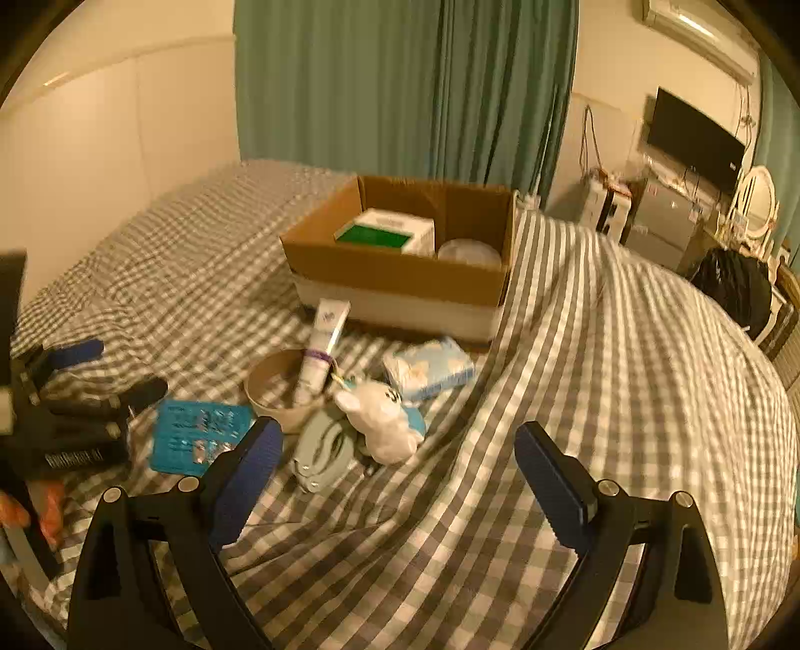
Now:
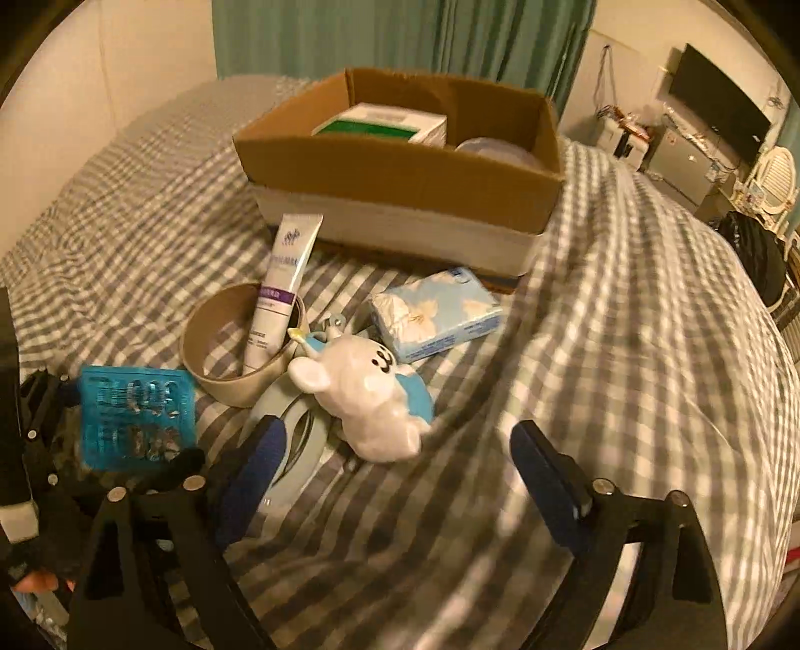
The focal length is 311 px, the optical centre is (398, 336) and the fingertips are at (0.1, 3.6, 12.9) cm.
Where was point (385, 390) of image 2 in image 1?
[394, 412]
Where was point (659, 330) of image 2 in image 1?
[601, 363]
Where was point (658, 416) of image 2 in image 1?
[590, 424]
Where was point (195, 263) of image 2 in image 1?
[245, 330]
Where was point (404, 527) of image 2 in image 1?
[406, 502]
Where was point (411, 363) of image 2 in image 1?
[411, 401]
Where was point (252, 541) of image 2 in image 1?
[295, 524]
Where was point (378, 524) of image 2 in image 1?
[388, 502]
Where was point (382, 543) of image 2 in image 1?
[390, 514]
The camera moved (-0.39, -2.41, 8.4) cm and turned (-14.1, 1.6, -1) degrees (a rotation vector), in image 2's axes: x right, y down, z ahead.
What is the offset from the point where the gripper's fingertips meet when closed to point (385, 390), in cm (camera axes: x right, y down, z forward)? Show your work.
Same point in image 1: (394, 412)
Lens distortion: small
Corrected for the turn = (394, 412) rotated by (14.1, -1.6, 1) degrees = (385, 334)
Parallax in y = 334 - 390 = -56 px
Pixels from centre = 334 - 336 = -2 px
Depth = (focal length × move down - pixels from centre × move ahead) / parallax = (311 × (-2.41) - (-2) × 8.4) / (-56) = (-749.51 - (-16.8)) / (-56) = -732.71 / (-56) = 13.1 cm
Right of the camera = (x - centre x) × depth / focal length = (385 - 398) × 13.1 / 311 = -0.5 cm
Down from the camera = (y - centre y) × depth / focal length = (390 - 336) × 13.1 / 311 = 2.3 cm
Offset = (right, down, depth) - fingertips = (-0.5, 2.3, 13.1) - (0.1, 3.6, 12.9) = (-0.6, -1.3, 0.2) cm
Would the fingertips close on that exact spot? maybe
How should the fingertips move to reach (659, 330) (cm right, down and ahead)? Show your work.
Same point in image 1: (601, 363)
Lens distortion: too large to triangulate
Depth by eye ≈ 14.7 cm
Right of the camera ≈ 16.8 cm
Down from the camera ≈ -0.4 cm
Offset = (right, down, depth) - fingertips = (16.8, -0.4, 14.7) - (0.1, 3.6, 12.9) = (16.7, -4.0, 1.8) cm
Would the fingertips close on that exact spot? no
